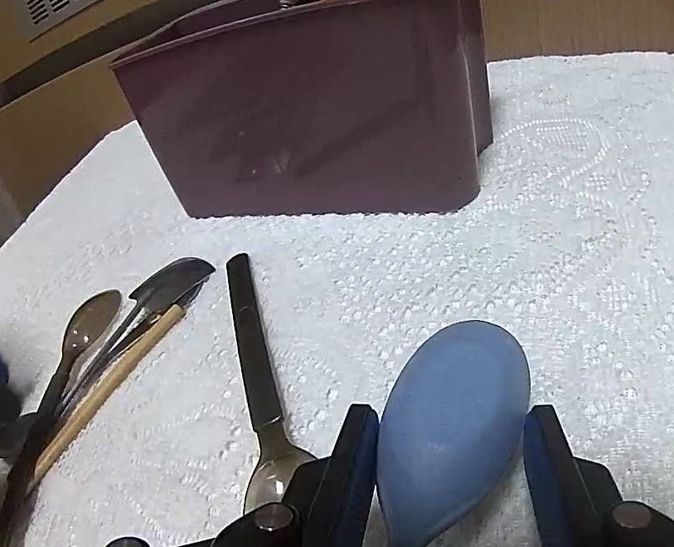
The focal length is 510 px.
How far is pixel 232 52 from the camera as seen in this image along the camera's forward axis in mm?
206

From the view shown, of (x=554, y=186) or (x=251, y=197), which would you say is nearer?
(x=554, y=186)

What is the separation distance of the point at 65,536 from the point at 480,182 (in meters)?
0.243

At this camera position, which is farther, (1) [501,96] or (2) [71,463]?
(1) [501,96]

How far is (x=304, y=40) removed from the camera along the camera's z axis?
0.190 meters

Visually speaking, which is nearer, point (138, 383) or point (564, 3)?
point (138, 383)

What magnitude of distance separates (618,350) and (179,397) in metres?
0.164

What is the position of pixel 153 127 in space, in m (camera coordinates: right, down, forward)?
(-0.102, -0.078, 0.257)

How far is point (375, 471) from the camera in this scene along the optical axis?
0.367 ft

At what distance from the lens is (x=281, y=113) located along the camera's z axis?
22.1 centimetres

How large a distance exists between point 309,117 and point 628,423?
0.571ft

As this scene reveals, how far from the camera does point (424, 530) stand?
10.1 cm

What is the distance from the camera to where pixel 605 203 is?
0.655 ft

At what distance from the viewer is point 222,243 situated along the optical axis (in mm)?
266

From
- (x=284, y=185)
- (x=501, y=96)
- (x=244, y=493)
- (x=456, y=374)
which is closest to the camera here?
(x=456, y=374)

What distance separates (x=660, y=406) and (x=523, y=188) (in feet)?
0.419

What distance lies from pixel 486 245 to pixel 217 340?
0.119m

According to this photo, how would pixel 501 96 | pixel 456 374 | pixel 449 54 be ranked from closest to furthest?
pixel 456 374 < pixel 449 54 < pixel 501 96

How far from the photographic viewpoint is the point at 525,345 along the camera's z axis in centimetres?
16.2

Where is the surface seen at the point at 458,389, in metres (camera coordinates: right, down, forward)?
(0.028, 0.027, 0.115)

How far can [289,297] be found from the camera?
0.217m

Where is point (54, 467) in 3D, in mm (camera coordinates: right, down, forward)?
(-128, 80, 187)

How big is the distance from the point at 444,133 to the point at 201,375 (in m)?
0.140
